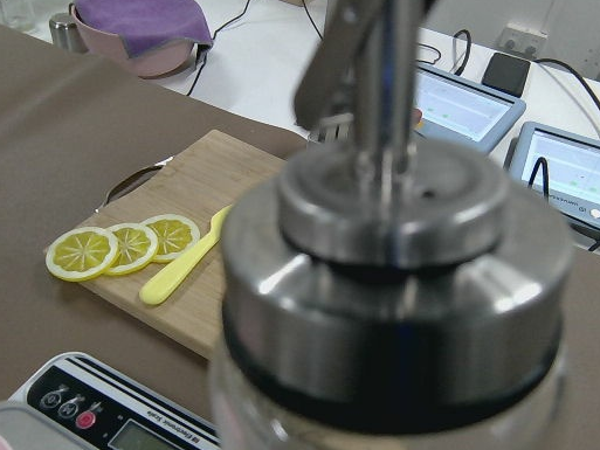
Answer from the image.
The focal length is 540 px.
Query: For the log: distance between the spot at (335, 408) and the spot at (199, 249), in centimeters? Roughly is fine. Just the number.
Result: 28
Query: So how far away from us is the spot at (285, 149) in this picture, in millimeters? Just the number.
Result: 620
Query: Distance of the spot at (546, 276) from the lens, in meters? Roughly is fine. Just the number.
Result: 0.32
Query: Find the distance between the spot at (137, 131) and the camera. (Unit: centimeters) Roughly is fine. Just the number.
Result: 63
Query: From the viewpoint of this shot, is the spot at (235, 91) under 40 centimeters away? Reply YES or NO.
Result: NO
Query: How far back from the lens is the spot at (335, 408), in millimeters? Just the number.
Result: 216
